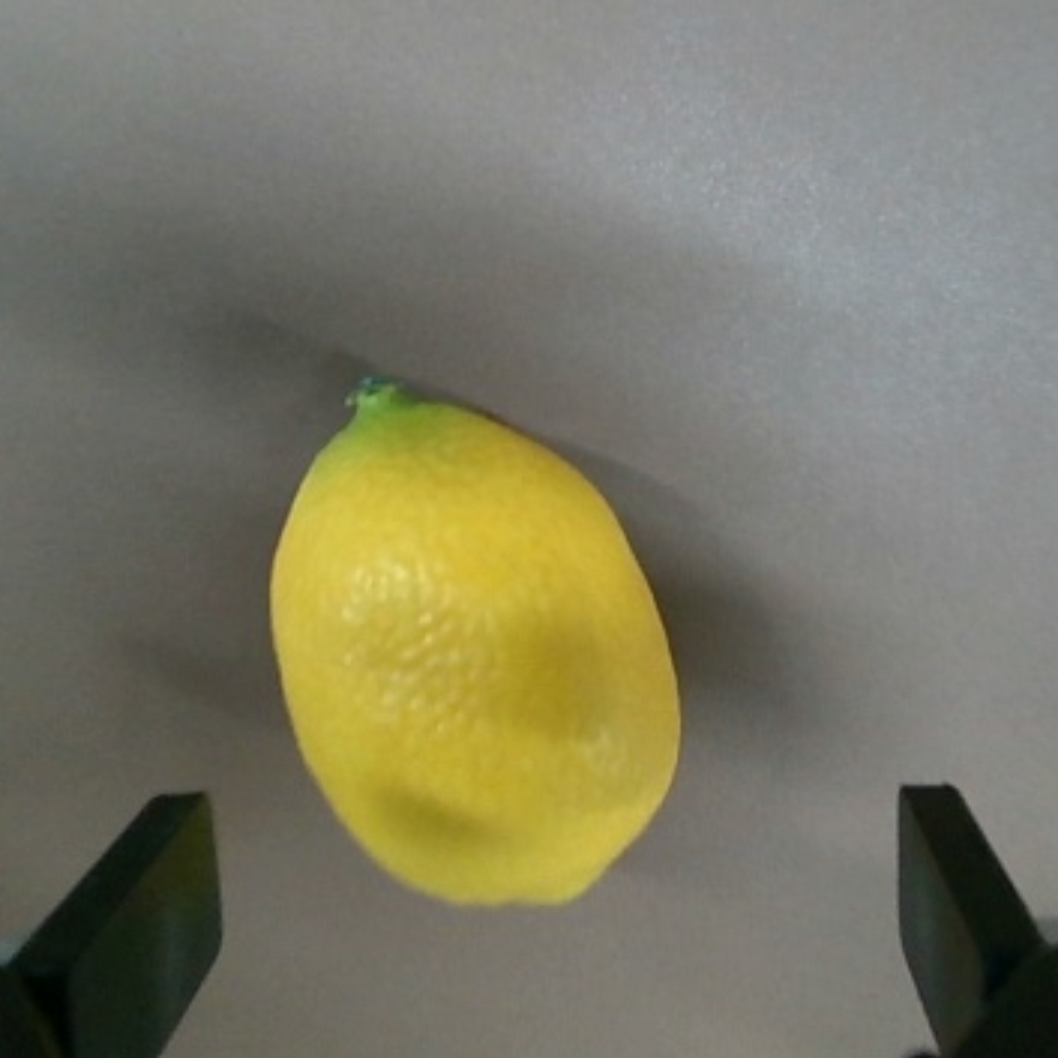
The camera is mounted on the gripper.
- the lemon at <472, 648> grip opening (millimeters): 74
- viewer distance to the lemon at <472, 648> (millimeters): 177
